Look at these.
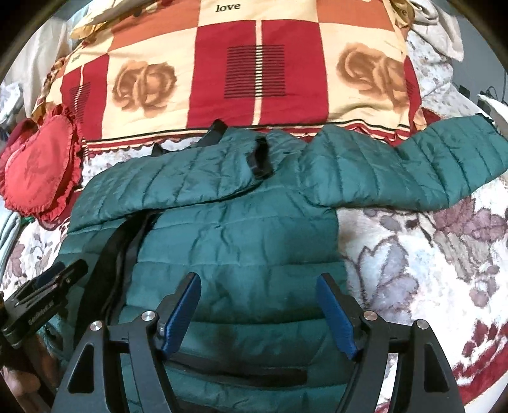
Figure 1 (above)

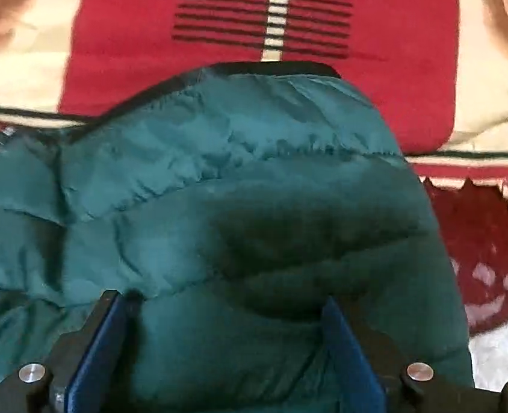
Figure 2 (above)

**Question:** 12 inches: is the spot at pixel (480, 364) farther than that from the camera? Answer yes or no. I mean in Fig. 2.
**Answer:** no

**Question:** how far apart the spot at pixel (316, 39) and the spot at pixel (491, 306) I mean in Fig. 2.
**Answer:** It's about 8.5 inches.

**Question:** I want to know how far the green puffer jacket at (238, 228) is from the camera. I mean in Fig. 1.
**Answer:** The camera is 7.3 inches from the green puffer jacket at (238, 228).

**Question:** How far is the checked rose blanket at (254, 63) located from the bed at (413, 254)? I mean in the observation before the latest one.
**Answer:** Straight line: 16.6 inches.

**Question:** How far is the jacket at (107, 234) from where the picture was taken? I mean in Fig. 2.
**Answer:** Approximately 5.2 inches.

